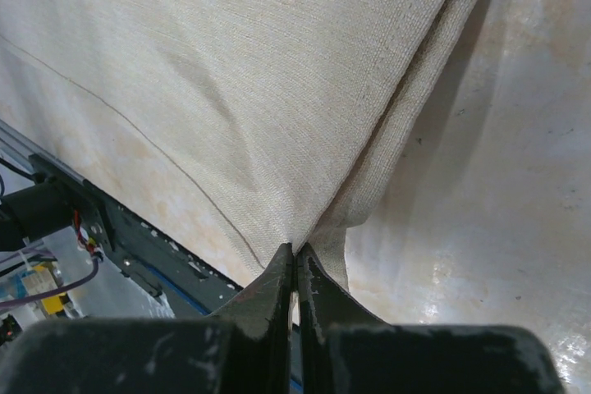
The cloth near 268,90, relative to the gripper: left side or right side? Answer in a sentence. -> In this image, the cloth near 268,90 sits on the gripper's left.
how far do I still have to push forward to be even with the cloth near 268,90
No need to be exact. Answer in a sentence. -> Counting only the direction the gripper points, the cloth near 268,90 is ahead of the jaw tips by 7cm.
